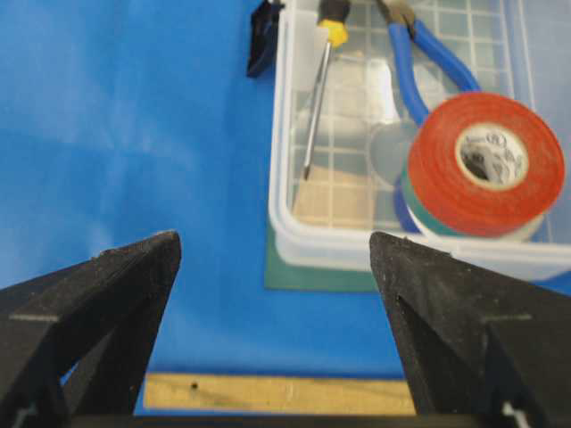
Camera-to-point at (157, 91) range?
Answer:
15.1 inches.
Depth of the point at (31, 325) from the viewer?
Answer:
Approximately 3.4 inches.
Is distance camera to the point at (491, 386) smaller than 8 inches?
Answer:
yes
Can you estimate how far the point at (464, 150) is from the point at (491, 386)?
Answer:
Best guess: 9.2 inches.
